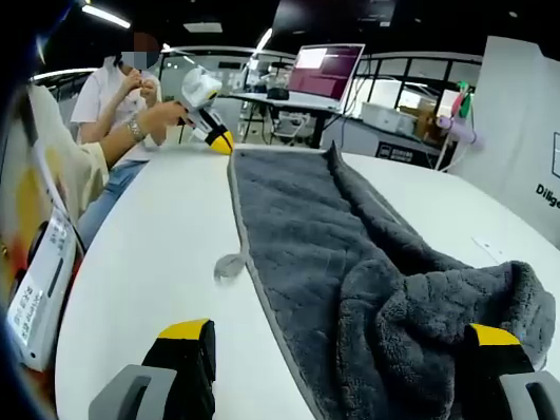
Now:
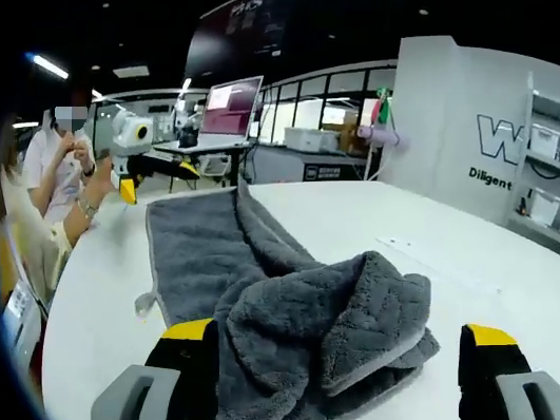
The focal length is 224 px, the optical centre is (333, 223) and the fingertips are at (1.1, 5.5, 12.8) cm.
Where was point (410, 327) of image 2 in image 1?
[547, 344]
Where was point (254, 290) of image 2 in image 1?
[417, 284]
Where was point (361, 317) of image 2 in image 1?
[520, 329]
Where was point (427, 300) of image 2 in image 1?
[555, 319]
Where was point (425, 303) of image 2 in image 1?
[553, 322]
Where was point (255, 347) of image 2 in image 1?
[409, 354]
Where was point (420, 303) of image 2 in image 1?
[551, 322]
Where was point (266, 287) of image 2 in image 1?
[432, 283]
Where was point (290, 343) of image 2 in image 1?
[436, 349]
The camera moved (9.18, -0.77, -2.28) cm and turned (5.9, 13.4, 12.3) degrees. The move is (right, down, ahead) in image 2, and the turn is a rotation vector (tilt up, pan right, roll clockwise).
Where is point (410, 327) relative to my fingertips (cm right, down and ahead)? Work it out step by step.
Match in image 1: (547, 344)
Lens distortion: too large to triangulate
Depth by eye ~ 13.4 cm
Right of the camera ~ 5.2 cm
Down from the camera ~ 7.0 cm
Offset = (right, down, depth) - fingertips = (5.2, 7.0, 13.4) - (1.1, 5.5, 12.8) = (4.1, 1.5, 0.6) cm
Between the fingers? maybe
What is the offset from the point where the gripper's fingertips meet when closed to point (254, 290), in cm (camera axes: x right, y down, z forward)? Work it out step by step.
Match in image 1: (417, 284)
Lens distortion: too large to triangulate
Depth by eye ~ 16.1 cm
Right of the camera ~ -6.2 cm
Down from the camera ~ 5.2 cm
Offset = (right, down, depth) - fingertips = (-6.2, 5.2, 16.1) - (1.1, 5.5, 12.8) = (-7.3, -0.3, 3.3) cm
Between the fingers? no
